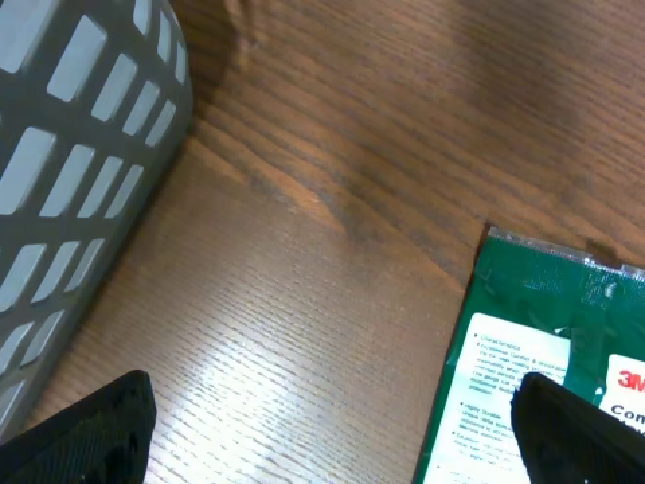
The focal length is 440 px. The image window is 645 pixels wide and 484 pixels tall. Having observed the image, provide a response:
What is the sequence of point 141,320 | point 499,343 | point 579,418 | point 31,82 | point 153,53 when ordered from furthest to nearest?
point 141,320 → point 499,343 → point 153,53 → point 31,82 → point 579,418

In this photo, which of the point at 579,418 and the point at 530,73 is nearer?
the point at 579,418

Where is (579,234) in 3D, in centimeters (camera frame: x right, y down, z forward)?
(13.6, -0.4, 22.6)

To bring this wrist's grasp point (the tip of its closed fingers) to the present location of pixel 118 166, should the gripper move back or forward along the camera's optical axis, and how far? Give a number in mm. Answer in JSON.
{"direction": "forward", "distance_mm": 83}

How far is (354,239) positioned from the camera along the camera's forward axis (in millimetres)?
234

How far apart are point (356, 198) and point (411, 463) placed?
0.470 feet

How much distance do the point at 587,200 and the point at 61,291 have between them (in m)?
0.258

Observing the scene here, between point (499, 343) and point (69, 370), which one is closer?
point (499, 343)

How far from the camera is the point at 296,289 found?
0.772 ft

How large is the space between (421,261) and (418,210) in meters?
0.027

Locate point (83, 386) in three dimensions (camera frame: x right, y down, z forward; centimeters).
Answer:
(-13.2, 8.0, 24.1)

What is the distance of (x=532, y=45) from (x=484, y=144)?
60 millimetres

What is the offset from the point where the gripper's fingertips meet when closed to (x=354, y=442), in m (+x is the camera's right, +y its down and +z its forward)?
(0.016, 0.073, 0.136)

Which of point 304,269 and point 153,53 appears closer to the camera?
point 153,53

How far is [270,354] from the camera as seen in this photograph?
9.26 inches

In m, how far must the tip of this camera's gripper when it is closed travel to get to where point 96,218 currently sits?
0.136

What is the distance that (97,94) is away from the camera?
0.142 meters

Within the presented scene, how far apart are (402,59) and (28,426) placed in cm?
28.9

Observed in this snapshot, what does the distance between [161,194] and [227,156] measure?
0.042 m

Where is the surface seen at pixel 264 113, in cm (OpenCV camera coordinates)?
(-3.2, -7.0, 24.0)

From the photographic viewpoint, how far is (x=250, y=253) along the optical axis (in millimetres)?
238

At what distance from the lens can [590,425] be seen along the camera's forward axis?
69 mm

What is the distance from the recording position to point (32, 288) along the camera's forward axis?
0.528 ft

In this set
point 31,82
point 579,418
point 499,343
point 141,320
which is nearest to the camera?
point 579,418

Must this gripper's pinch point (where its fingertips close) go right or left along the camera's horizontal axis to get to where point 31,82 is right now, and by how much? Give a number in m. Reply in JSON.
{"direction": "left", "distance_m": 0.076}

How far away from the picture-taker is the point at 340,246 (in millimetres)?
234

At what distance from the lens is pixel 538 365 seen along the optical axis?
0.213m
